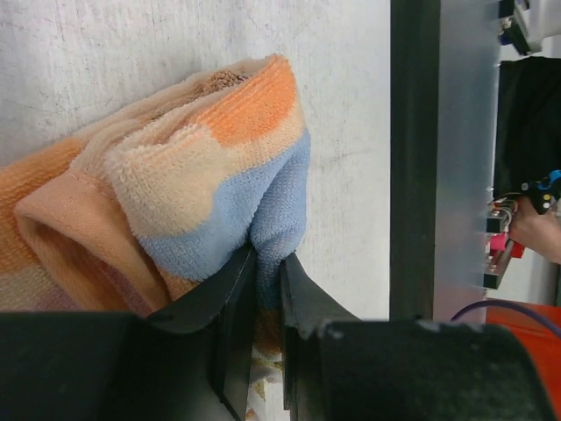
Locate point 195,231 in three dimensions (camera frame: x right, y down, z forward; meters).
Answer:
(-0.023, 0.005, 0.095)

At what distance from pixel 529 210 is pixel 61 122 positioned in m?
1.065

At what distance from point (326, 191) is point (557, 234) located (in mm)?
948

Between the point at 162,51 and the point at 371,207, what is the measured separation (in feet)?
0.635

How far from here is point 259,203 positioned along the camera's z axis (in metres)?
0.118

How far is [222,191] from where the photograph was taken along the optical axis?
0.334 feet

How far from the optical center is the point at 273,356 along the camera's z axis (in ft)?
0.411

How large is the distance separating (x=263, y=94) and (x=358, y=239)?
179 millimetres

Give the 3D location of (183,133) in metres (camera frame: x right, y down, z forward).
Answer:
(-0.024, -0.020, 0.087)

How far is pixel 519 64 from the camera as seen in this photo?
0.870 m

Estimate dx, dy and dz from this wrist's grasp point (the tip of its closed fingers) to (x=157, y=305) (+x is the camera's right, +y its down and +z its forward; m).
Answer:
(-0.033, 0.011, -0.043)

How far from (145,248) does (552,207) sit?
108.1cm

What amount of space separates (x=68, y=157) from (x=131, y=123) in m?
0.021

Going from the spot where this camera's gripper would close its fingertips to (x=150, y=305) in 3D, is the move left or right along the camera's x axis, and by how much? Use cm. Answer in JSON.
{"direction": "left", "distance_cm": 3.5}

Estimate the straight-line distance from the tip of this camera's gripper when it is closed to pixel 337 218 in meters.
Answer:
0.095

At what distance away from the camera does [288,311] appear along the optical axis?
3.15 inches

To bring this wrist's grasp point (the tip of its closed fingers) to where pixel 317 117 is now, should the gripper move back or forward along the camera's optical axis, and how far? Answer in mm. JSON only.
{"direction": "forward", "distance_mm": 57}

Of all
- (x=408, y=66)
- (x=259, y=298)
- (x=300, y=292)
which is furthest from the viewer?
(x=408, y=66)

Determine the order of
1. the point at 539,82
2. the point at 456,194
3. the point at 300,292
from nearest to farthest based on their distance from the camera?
the point at 300,292 < the point at 456,194 < the point at 539,82

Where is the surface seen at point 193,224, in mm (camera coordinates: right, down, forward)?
(-23, 3, 94)

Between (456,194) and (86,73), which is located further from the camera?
(456,194)

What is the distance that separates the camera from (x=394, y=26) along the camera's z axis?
0.283m

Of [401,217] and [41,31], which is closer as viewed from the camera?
[41,31]

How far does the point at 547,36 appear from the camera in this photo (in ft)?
2.639

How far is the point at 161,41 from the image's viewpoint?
0.125 m

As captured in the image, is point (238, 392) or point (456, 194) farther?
point (456, 194)

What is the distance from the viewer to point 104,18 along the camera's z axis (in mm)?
110
